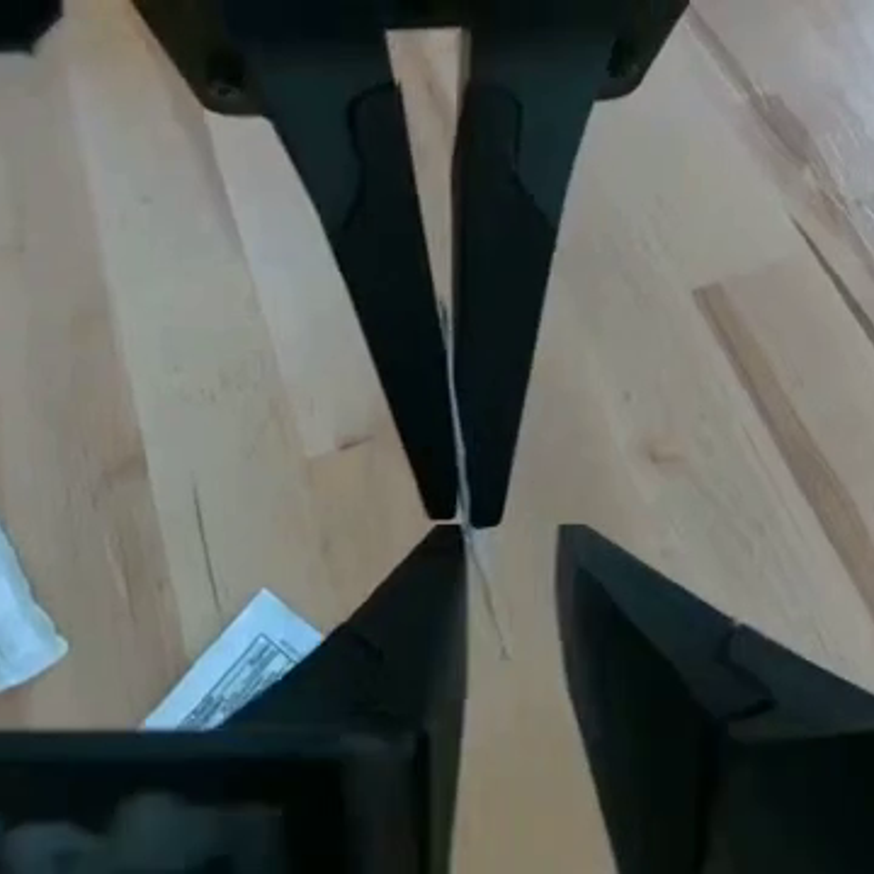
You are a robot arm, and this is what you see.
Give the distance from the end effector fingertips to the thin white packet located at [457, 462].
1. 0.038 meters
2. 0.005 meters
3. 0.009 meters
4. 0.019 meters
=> 4
